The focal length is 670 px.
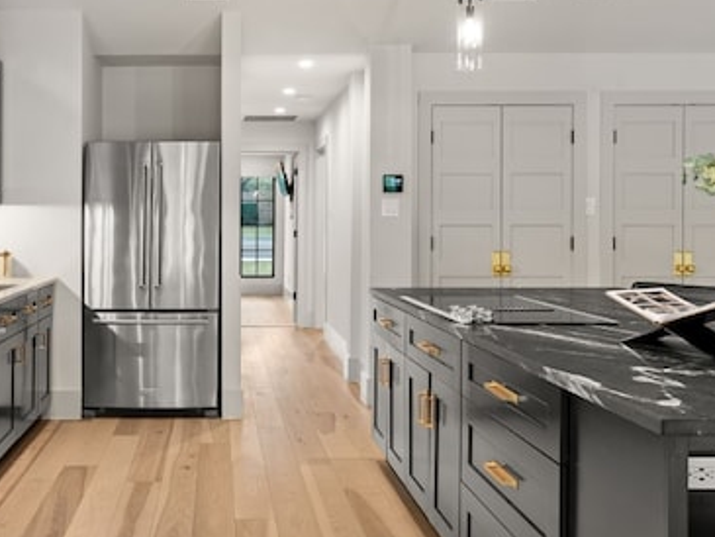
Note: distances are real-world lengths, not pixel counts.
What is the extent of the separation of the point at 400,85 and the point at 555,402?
12.3 ft

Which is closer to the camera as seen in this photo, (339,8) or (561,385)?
(561,385)

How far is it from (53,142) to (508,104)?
3439mm

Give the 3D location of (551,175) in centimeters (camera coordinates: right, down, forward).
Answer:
(151, -75, 549)

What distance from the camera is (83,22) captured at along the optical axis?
4334 mm

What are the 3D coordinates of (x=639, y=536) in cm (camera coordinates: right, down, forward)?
(57, 55, 151)

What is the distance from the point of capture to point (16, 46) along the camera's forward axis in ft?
13.8

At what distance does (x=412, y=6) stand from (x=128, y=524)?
3.69 m

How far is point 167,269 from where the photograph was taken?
14.4ft

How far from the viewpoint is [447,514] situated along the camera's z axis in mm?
2683

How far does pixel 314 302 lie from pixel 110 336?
14.2 ft

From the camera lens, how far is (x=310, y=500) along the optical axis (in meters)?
3.29

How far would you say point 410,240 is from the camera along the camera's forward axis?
5200mm

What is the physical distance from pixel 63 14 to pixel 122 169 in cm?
115

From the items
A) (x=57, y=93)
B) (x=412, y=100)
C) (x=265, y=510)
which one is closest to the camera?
(x=265, y=510)

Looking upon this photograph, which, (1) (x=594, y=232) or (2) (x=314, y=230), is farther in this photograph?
(2) (x=314, y=230)

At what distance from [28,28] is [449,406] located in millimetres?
3697

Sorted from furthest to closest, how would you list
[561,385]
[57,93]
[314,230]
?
[314,230]
[57,93]
[561,385]

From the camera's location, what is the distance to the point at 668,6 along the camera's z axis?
196 inches

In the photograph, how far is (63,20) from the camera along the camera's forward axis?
4254 millimetres

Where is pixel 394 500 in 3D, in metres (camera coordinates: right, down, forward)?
(0.16, 1.11, 3.35)

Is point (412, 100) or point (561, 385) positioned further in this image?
point (412, 100)

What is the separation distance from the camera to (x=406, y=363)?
318 centimetres
